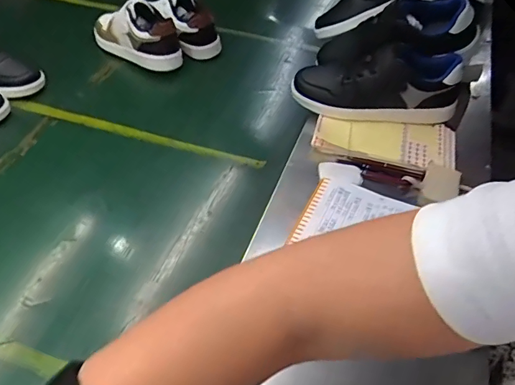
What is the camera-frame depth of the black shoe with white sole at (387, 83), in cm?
68.6
